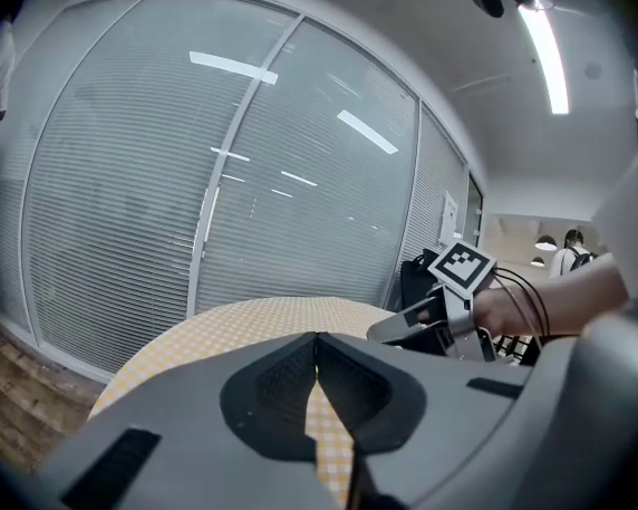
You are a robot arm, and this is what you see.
Question: What's the 3D distance point x=277, y=282 to point x=235, y=275?
A) 102 millimetres B) 58 millimetres C) 33 millimetres D) 179 millimetres
Answer: D

Question: How much distance separates the camera from point x=213, y=304?
A) 137 millimetres B) 603 millimetres C) 287 millimetres
Answer: B

Question: Between point x=235, y=275 and point x=456, y=334, which is further from where the shot was taken?
A) point x=456, y=334 B) point x=235, y=275
Answer: B

Question: So how far away from us is point x=277, y=282 in this picture?
A) 2259 millimetres B) 718 millimetres C) 1274 millimetres
Answer: B

